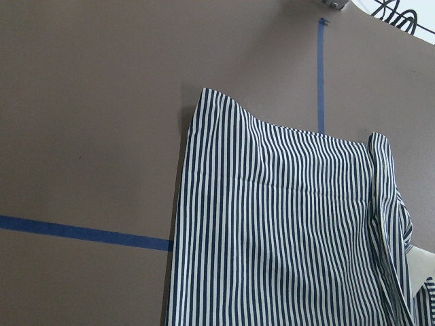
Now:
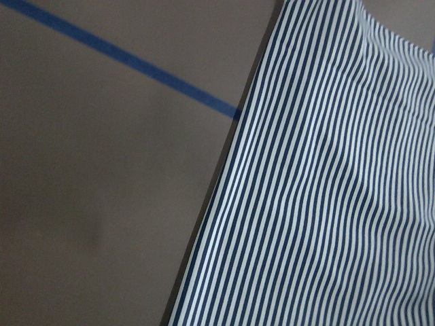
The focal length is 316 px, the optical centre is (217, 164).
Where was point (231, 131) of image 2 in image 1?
[168, 261]
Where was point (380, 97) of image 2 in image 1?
[284, 188]
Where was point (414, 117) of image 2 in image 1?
[316, 194]
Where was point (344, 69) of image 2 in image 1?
[249, 177]
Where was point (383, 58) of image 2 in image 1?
[278, 155]
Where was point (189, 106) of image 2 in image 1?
[127, 253]
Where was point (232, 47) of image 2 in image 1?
[153, 188]
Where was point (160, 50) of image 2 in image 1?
[92, 213]
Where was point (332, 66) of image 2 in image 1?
[239, 178]
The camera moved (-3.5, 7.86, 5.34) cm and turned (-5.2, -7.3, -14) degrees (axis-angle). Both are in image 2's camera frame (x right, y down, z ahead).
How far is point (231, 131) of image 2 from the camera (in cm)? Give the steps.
Same point in image 1: (168, 261)
Lens distortion: small
Corrected for the turn = (168, 261) rotated by (5.2, 7.3, 14) degrees = (191, 220)
Parallax in y = 220 - 131 = 89 px
Pixels from centre = 220 - 164 = 56 px
Depth = (focal length × move down - pixels from centre × move ahead) / parallax = (316 × 7.86 - 56 × 5.34) / 89 = (2483.76 - 299.04) / 89 = 2184.72 / 89 = 24.5 cm
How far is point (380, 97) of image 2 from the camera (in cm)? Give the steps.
Same point in image 1: (284, 188)
Lens distortion: small
Corrected for the turn = (284, 188) rotated by (5.2, 7.3, 14) degrees = (322, 181)
Parallax in y = 181 - 97 = 84 px
Pixels from centre = 181 - 164 = 17 px
Depth = (focal length × move down - pixels from centre × move ahead) / parallax = (316 × 7.86 - 17 × 5.34) / 84 = (2483.76 - 90.78) / 84 = 2392.98 / 84 = 28.5 cm
